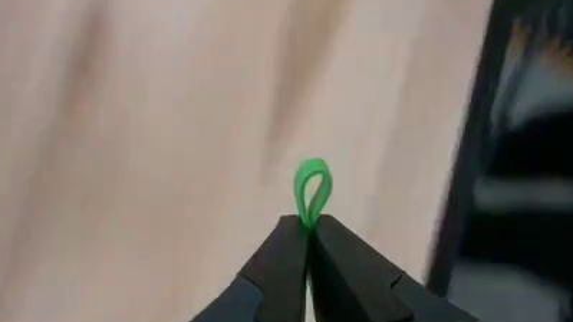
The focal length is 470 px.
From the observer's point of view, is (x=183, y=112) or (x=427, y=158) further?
(x=427, y=158)

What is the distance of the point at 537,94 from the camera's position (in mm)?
334

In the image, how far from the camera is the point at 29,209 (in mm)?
195

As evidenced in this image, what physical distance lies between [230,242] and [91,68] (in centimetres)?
10.7

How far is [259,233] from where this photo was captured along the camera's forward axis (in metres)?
0.24

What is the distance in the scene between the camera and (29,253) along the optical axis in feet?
0.64

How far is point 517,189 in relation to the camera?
0.33 m

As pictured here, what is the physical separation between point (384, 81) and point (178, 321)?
0.571 feet

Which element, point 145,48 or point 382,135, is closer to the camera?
point 145,48

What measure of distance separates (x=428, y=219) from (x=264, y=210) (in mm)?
112

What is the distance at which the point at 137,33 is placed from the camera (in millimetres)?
213

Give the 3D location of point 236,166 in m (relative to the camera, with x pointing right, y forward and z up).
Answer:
(-0.026, 0.237, -0.002)

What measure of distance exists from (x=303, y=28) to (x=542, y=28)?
19.1cm

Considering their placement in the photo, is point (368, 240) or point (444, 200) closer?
point (368, 240)

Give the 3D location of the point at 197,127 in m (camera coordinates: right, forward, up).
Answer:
(-0.044, 0.227, 0.017)

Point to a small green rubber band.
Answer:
[310, 194]

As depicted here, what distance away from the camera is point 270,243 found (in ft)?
0.29

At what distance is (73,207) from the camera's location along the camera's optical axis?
0.668 ft
